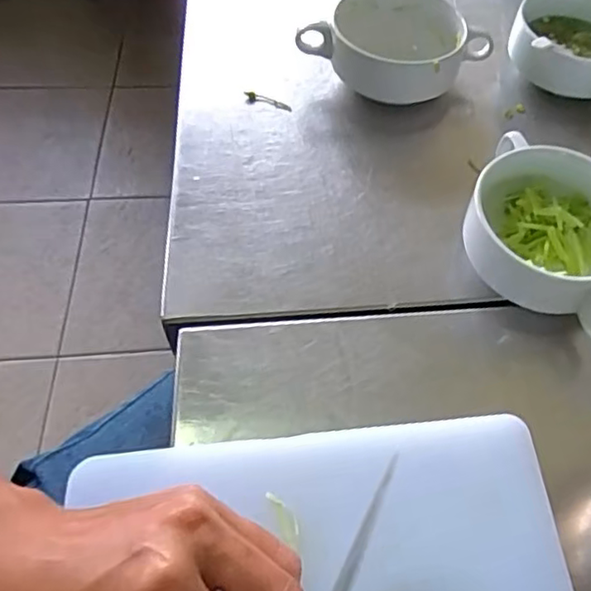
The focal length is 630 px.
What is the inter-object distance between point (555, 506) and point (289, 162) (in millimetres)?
278

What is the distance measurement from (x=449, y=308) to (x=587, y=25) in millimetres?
314

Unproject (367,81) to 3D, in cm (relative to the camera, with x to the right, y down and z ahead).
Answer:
(5.5, -16.4, 46.2)

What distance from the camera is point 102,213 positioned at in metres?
1.509

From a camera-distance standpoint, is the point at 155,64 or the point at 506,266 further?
the point at 155,64

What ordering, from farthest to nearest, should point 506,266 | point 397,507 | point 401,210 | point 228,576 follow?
point 401,210 > point 506,266 > point 397,507 > point 228,576

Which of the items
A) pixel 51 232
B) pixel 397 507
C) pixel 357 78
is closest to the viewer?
pixel 397 507

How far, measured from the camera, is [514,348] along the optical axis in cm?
37.2

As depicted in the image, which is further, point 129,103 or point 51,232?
point 129,103

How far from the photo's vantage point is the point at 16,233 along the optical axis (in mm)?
1493

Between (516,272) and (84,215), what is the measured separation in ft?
4.279

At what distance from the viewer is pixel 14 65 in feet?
5.989

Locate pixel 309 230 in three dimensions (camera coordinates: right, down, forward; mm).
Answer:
(10, -44, 415)

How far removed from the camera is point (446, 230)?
1.359 feet

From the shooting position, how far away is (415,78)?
17.48 inches

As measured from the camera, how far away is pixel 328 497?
0.316 metres

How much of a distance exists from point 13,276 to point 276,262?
1179mm

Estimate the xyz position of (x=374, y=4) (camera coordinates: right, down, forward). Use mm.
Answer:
(64, -238, 488)

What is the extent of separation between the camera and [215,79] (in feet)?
2.211

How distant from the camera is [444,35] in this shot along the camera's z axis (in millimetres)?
509

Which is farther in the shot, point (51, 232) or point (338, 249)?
point (51, 232)

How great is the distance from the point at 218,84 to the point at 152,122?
1015 millimetres

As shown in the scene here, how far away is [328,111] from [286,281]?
0.160 m
